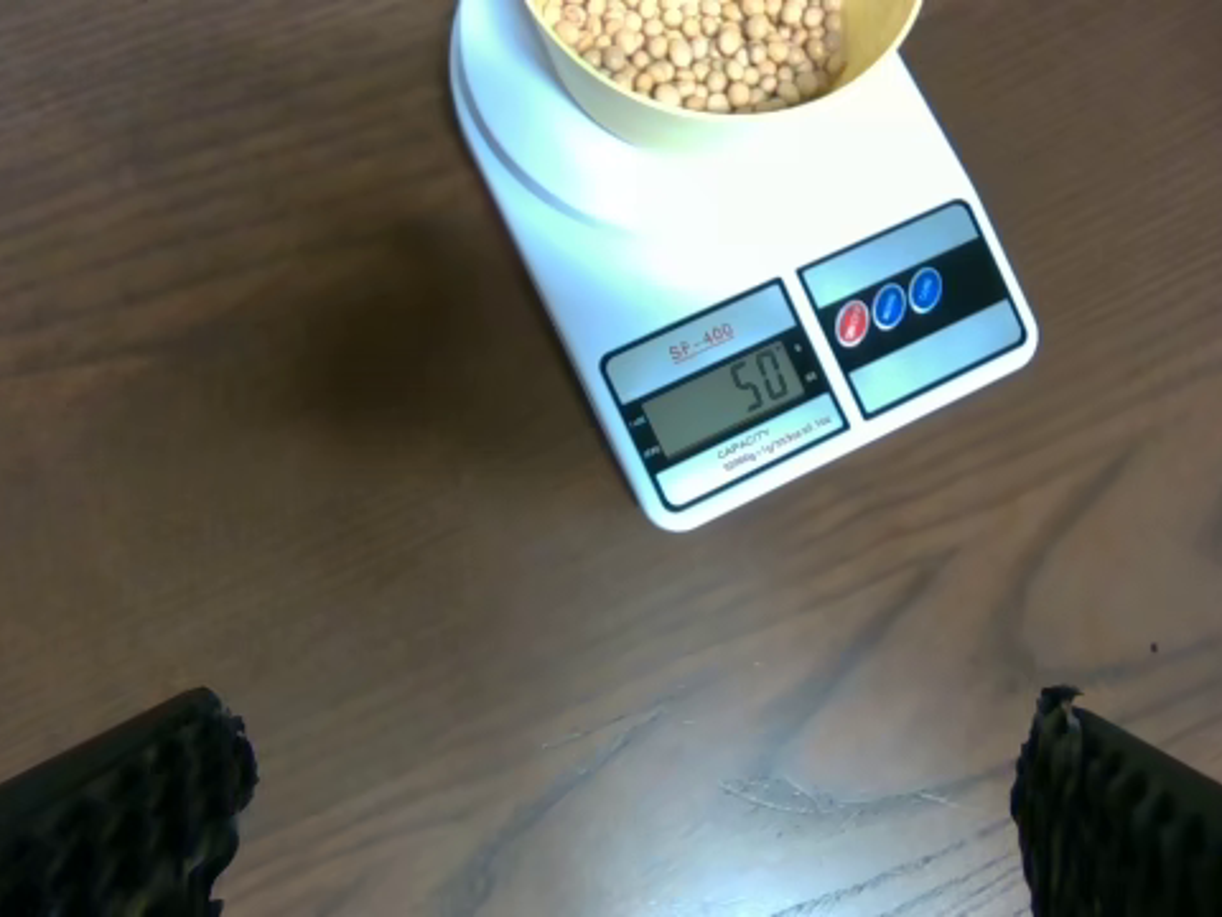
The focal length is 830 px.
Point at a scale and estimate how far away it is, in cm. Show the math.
Pixel: (780, 291)
Edge pixels: (534, 285), (923, 101)
Apparent size = sqrt((923 - 534)**2 + (285 - 101)**2) = 430 px
True size ~ 15.1 cm
Distance from the camera = focal length * true size / apparent size = 830 * 15.1 / 430 = 29.1 cm
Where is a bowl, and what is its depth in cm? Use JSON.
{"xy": [655, 126], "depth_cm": 22.6}
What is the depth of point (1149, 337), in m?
0.306
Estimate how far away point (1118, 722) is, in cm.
28.1
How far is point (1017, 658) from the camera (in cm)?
28.1
